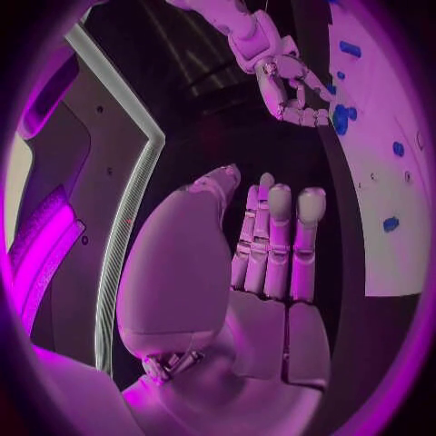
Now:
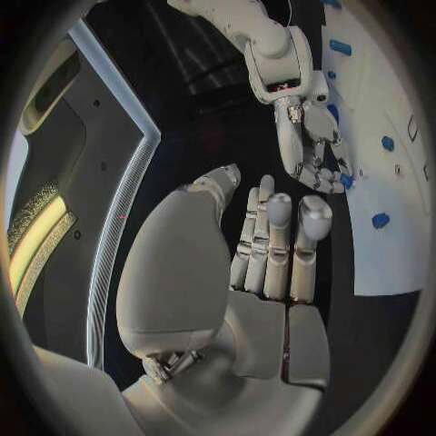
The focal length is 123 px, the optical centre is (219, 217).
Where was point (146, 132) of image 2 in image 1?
[151, 135]
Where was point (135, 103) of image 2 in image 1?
[139, 107]
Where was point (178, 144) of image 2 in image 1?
[183, 147]
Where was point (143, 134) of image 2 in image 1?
[147, 138]
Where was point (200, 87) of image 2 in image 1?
[202, 89]
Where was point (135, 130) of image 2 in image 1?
[140, 134]
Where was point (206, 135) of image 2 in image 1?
[211, 137]
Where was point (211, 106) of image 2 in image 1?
[214, 107]
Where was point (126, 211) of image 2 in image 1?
[133, 215]
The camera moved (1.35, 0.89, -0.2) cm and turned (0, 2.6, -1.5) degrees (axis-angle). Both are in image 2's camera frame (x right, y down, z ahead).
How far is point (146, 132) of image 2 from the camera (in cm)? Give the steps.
Same point in image 1: (151, 135)
Lens distortion: too large to triangulate
Depth by eye ~ 114.0 cm
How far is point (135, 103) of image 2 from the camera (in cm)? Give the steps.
Same point in image 1: (139, 107)
Lens distortion: too large to triangulate
Depth by eye ~ 95.1 cm
